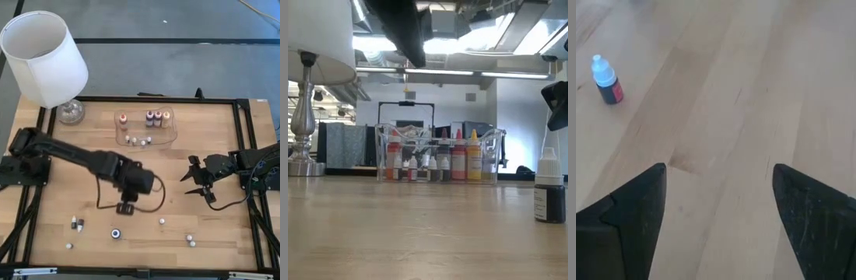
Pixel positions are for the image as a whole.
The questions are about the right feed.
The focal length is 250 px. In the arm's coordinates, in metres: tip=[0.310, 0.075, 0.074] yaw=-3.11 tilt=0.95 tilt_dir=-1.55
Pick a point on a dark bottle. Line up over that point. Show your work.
Dark bottle: at (606, 82)
Going straight down, the gripper lands at: (708, 230)
Offset right in the picture ≈ -0.083 m
Offset up in the picture ≈ 0.108 m
Picture right, in the arm's axes = (cos(yaw), sin(yaw)) = (cos(-3.11), sin(-3.11)) = (-1.000, -0.032)
Picture up, in the arm's axes = (-sin(yaw), cos(yaw)) = (0.032, -1.000)
Move = offset right × picture right + offset up × picture up = -0.083 × (-1.000, -0.032) + 0.108 × (0.032, -1.000) = (0.086, -0.105) m
Target = tip + move = (0.310, 0.075) + (0.086, -0.105) = (0.396, -0.030) m
Distance to move = √(0.086² + (-0.105)²) = 0.136 m
Lined up before the move (within 0.02 m)? 0.136 ≥ 0.02, so no
